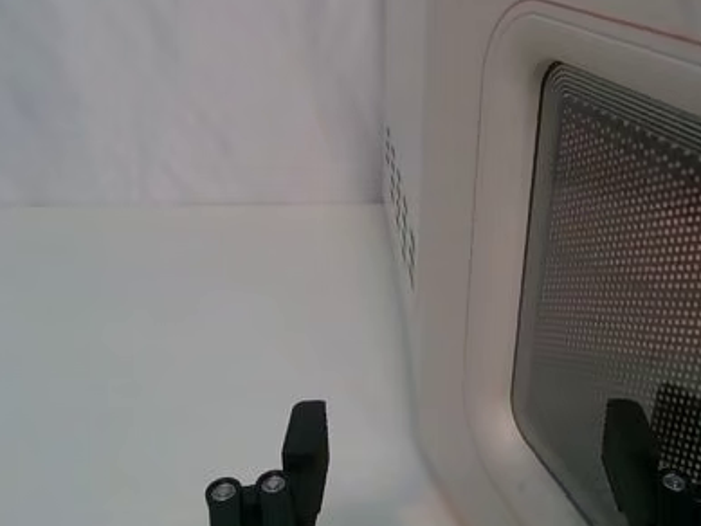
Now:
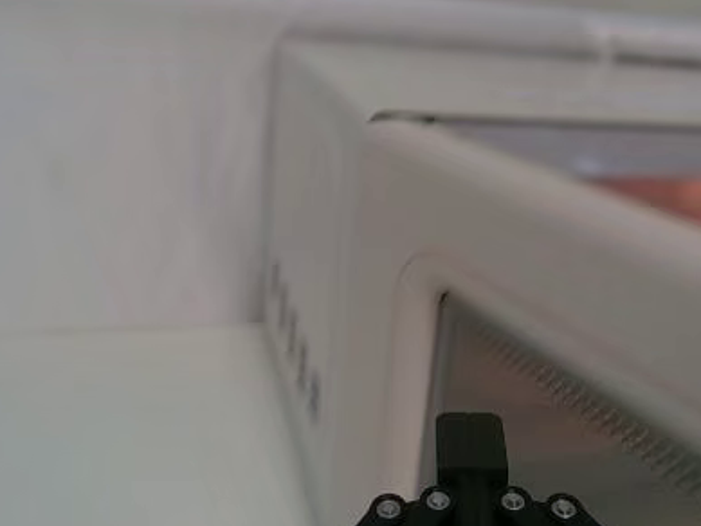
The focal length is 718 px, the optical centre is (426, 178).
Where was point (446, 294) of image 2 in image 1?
[551, 67]
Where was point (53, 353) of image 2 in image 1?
[160, 222]
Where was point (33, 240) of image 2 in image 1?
[139, 102]
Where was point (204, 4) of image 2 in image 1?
out of view
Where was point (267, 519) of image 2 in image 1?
[360, 402]
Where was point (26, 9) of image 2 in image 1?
out of view
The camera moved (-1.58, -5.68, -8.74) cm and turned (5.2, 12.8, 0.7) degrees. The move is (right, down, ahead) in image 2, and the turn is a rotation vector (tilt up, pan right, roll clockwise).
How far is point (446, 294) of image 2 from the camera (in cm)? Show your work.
In image 1: (551, 67)
Lens distortion: small
Corrected for the turn = (551, 67) rotated by (-5.2, -12.8, -0.7) degrees = (388, 134)
Disparity in y = 134 - 294 = -160 px
Pixels from centre = 134 - 178 = -44 px
Depth = (focal length * move down - pixels from centre * move ahead) / disparity = (718 * (-5.68) - (-44) * (-8.74)) / (-160) = (-4078.24 - 384.56) / (-160) = -4462.8 / (-160) = 27.9 cm
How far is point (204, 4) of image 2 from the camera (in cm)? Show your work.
In image 1: out of view, so can't triangulate
Depth by eye: about 54.1 cm
